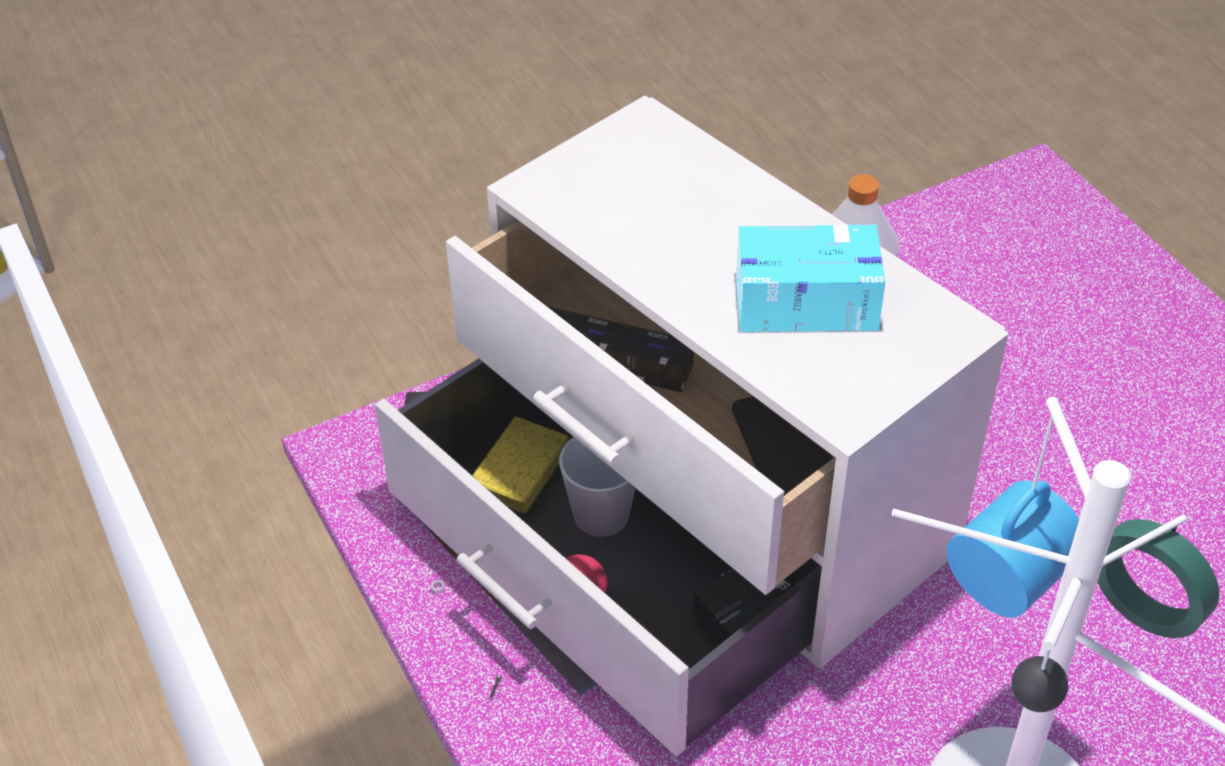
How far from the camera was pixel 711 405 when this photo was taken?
1726 mm

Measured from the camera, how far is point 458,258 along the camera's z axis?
5.549 ft

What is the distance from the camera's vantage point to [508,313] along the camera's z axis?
1671 millimetres

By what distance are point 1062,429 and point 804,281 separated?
0.959 ft

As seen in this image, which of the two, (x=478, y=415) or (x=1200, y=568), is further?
(x=478, y=415)

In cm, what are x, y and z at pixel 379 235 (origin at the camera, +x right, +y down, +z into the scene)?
(-47.7, -30.3, 352.4)

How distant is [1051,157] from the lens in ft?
7.388

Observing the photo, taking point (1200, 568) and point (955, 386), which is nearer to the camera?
point (1200, 568)

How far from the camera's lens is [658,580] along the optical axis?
177.1 centimetres

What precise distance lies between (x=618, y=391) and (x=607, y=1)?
2662 mm

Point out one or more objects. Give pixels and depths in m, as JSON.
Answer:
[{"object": "mug", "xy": [1009, 569], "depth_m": 1.442}, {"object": "sponge", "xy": [522, 464], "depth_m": 1.843}]

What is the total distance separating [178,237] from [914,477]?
227.9 cm

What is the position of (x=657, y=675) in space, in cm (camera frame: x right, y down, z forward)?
(4.1, 26.6, 156.6)

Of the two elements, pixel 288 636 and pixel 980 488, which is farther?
pixel 288 636

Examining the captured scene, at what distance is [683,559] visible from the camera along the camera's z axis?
1789 mm

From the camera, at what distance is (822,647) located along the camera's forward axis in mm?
1686

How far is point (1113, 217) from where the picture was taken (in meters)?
2.170

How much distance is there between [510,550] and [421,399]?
0.693ft
